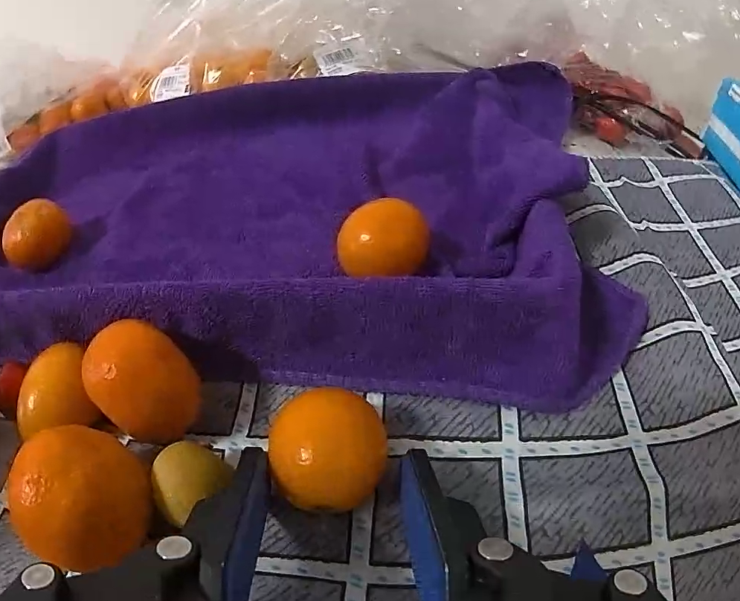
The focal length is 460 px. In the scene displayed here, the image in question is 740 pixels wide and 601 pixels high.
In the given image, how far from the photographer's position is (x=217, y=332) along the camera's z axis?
0.14m

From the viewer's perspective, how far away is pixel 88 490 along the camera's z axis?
0.09 metres

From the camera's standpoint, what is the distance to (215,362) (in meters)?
0.14

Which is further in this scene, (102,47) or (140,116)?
(102,47)

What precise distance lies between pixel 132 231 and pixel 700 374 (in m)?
0.26

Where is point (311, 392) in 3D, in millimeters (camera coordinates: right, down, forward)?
(-15, 23, 115)

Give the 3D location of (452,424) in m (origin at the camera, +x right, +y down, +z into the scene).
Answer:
(0.025, 0.037, 0.132)

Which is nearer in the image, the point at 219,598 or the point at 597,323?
the point at 219,598

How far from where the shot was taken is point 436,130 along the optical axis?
244 mm

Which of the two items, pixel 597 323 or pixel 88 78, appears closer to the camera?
pixel 597 323

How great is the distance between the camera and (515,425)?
0.13m

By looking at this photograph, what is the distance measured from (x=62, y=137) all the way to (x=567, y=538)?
0.40m

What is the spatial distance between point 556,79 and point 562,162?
0.15 m

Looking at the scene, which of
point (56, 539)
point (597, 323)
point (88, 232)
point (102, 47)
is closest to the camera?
point (56, 539)

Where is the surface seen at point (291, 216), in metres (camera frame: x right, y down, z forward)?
(-0.036, -0.040, 0.211)

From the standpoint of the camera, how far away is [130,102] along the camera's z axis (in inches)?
15.20

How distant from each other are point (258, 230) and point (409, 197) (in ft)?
0.24

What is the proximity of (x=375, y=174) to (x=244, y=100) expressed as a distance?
12.2cm

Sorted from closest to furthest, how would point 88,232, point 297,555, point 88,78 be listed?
point 297,555
point 88,232
point 88,78

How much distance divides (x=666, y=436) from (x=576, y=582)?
80 millimetres

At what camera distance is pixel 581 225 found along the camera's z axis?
196 millimetres

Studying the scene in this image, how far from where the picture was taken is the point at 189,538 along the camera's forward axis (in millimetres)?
68

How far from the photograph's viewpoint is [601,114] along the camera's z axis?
0.908ft
